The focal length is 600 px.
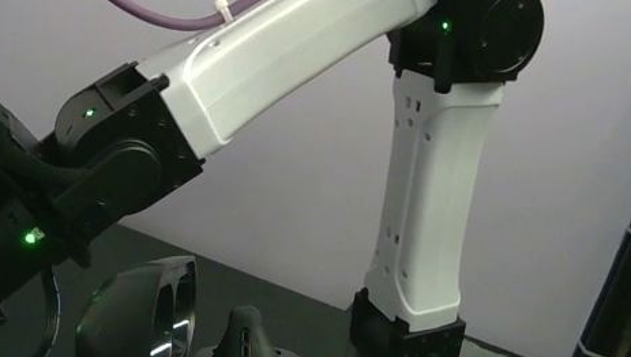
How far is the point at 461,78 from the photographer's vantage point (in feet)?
1.281

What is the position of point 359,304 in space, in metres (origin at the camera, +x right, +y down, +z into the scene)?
(0.034, 0.104, 0.512)

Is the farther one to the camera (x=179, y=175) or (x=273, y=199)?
(x=273, y=199)

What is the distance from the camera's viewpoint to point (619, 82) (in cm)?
75.3

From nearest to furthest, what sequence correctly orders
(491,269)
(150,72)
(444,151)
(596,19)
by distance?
(150,72) → (444,151) → (596,19) → (491,269)

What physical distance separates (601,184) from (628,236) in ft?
0.227

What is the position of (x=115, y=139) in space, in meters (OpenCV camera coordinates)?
(-0.101, -0.019, 0.290)

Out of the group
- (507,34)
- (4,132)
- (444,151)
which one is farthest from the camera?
(444,151)

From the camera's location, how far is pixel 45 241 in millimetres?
292

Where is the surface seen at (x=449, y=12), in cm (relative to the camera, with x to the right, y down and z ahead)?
(8.0, -10.1, 36.5)

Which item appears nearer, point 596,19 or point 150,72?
point 150,72

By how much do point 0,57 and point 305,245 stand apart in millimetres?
548

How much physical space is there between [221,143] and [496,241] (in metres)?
0.573

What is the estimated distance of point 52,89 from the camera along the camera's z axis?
2.801 feet

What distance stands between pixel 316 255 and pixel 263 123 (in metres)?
0.198

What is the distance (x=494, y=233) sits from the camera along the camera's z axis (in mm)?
810

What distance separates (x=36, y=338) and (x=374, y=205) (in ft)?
1.496

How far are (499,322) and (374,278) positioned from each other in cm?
40.4

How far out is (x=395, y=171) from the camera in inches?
17.70

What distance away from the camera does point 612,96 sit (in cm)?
75.7

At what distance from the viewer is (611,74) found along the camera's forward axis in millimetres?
751

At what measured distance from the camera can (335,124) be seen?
0.807m

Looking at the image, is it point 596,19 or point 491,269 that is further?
point 491,269
